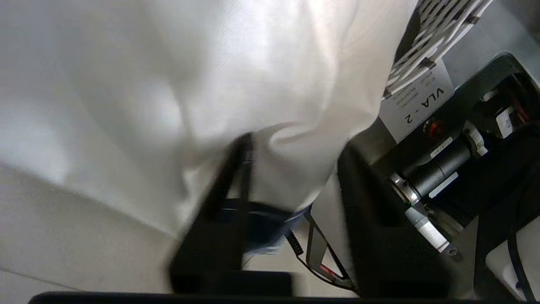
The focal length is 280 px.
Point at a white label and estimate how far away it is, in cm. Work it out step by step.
Location: (418, 105)
Edges: (385, 125), (450, 79)
Size in the image = sqrt((450 - 385)^2 + (125 - 79)^2) = 80 px
Physical size ≈ 9.9 cm
Depth = focal length * physical size / size in the image = 280 * 9.9 / 80 = 34.6 cm
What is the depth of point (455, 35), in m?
0.223
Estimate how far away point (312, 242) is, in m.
0.482
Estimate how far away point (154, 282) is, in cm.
67.9
